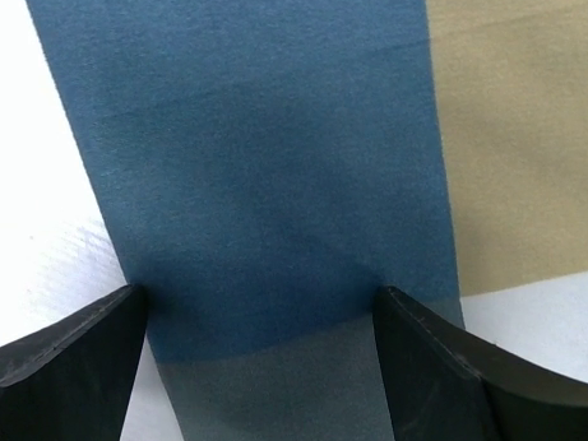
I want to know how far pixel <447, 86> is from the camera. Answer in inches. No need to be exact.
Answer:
roughly 5 in
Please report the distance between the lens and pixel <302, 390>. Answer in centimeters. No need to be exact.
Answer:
roughly 16 cm
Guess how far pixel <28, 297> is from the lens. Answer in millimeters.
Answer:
roughly 145 mm
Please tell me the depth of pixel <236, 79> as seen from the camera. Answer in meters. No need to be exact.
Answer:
roughly 0.13 m
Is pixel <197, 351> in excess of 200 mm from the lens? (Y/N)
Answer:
N
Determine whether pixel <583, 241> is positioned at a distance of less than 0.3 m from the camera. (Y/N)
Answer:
Y
